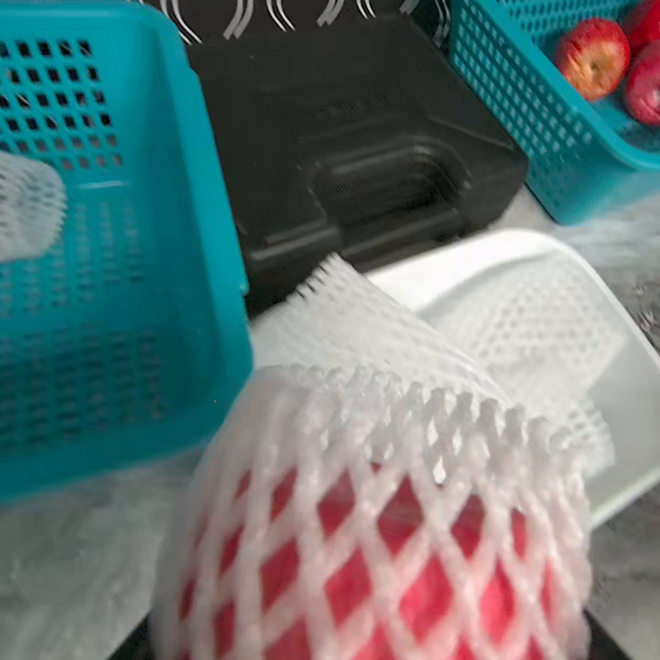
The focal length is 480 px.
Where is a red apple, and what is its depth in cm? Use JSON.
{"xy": [592, 52], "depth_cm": 45.7}
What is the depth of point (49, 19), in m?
0.265
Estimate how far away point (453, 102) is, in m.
0.358
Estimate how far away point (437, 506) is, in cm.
6.7
